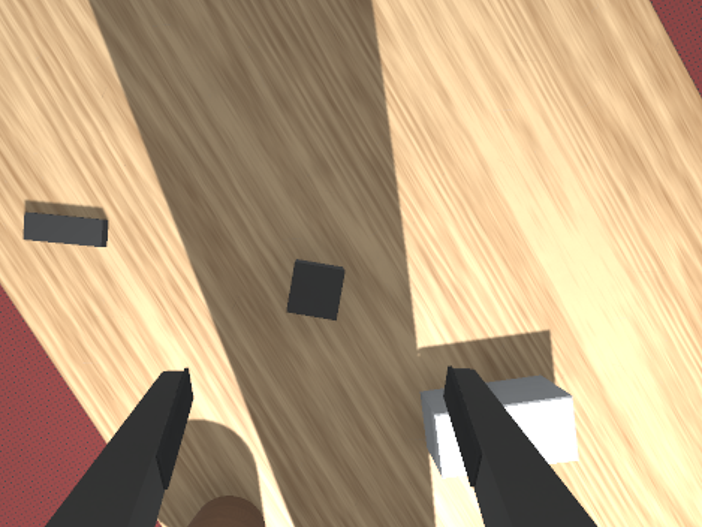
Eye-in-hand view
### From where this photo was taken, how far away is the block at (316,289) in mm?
The photo places the block at (316,289) at a depth of 387 mm.

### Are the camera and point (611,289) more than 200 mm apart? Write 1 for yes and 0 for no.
1

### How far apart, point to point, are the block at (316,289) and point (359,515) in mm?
The distance from the block at (316,289) to point (359,515) is 206 mm.

